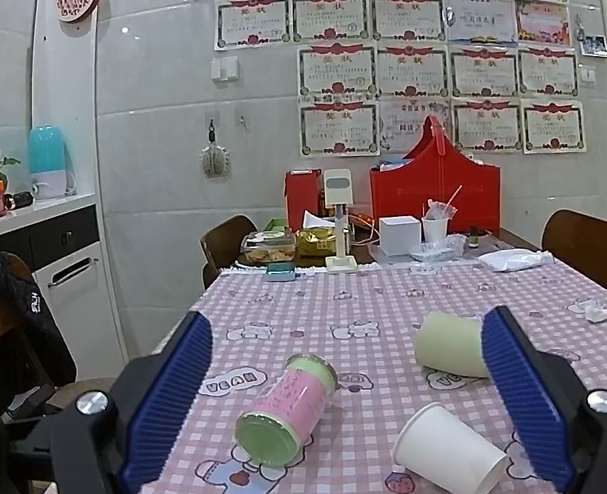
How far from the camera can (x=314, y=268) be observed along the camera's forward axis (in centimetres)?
102.1

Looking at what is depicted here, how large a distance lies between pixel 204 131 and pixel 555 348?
1315 millimetres

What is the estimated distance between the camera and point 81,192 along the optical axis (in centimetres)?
154.5

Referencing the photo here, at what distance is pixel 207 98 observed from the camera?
1.444 m

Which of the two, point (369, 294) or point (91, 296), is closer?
point (369, 294)

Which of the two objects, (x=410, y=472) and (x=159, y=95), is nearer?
(x=410, y=472)

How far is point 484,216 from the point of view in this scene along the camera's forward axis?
1248mm

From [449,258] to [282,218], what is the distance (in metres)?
0.697

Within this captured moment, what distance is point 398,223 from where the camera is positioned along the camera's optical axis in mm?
1089

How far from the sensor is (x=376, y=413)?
464 millimetres

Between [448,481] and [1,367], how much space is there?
43.96 inches

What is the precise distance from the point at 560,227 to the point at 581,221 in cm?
8.6

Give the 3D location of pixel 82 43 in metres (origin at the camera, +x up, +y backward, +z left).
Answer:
(0.775, -1.398, 0.905)

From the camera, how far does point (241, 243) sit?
43.79 inches

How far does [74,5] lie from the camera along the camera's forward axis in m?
1.315

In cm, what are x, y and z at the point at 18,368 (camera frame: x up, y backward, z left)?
(-35.5, -96.2, 79.7)

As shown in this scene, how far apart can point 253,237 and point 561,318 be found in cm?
77.7

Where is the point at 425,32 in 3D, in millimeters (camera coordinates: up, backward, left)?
(746, -1317, -419)

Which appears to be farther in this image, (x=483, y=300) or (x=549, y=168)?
(x=549, y=168)

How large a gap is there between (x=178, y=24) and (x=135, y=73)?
0.806ft

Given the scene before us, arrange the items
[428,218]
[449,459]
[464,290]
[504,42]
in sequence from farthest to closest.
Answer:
[504,42] → [428,218] → [464,290] → [449,459]

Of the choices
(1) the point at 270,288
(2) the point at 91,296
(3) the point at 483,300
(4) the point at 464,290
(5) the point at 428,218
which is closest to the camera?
(3) the point at 483,300

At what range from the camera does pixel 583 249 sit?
3.162 feet
